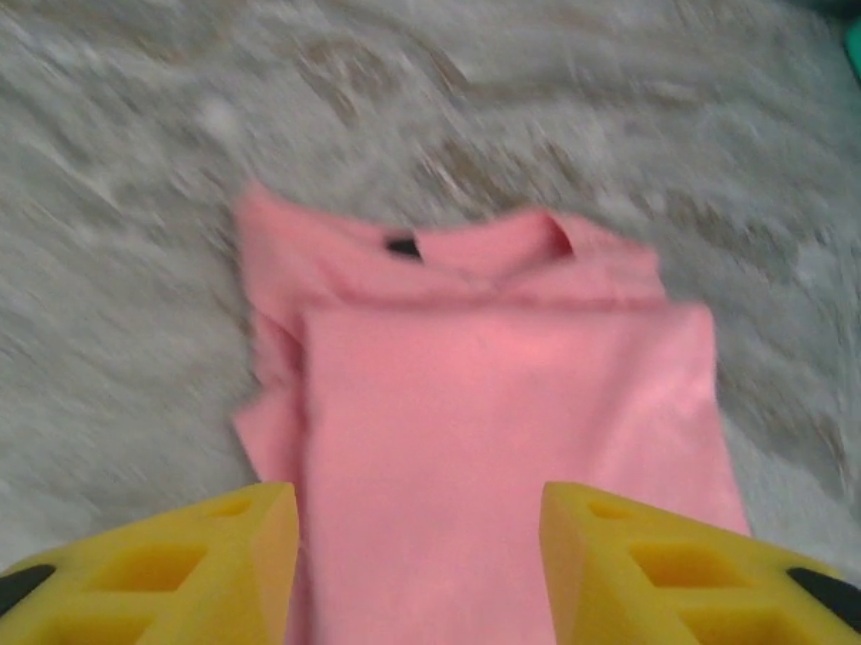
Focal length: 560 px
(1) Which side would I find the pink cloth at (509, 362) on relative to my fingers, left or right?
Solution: Right
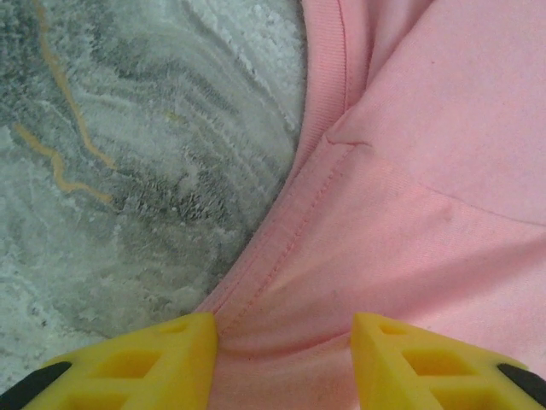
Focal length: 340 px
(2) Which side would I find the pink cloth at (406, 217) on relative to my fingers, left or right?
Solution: Right
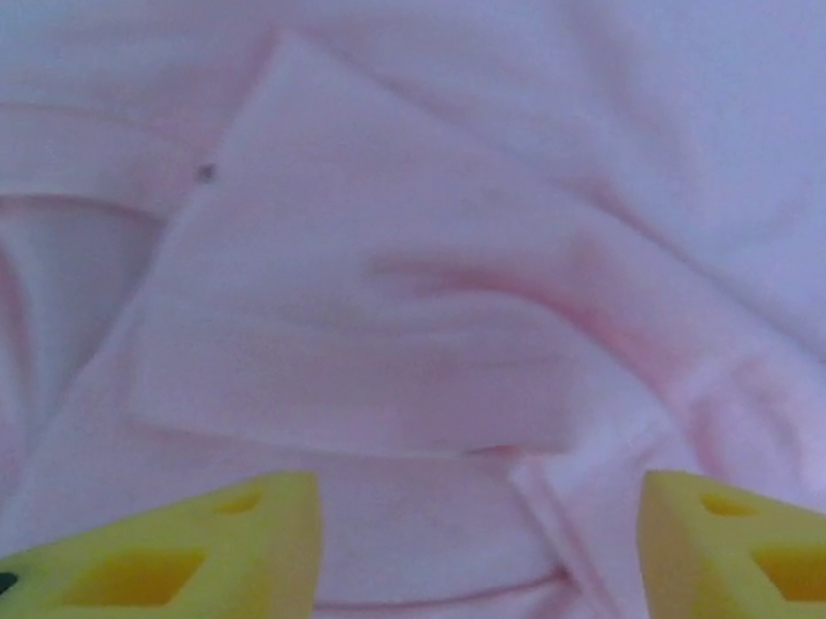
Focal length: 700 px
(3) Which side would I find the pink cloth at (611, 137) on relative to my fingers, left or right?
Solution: Right
